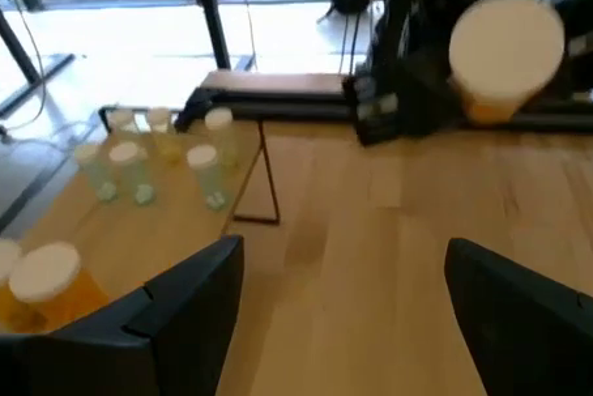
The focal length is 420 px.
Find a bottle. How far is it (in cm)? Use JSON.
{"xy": [126, 154], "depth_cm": 38.6}
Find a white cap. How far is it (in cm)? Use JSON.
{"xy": [45, 273], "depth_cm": 28.9}
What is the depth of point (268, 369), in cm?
44.4
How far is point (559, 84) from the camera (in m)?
0.270
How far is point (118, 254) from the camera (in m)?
0.382
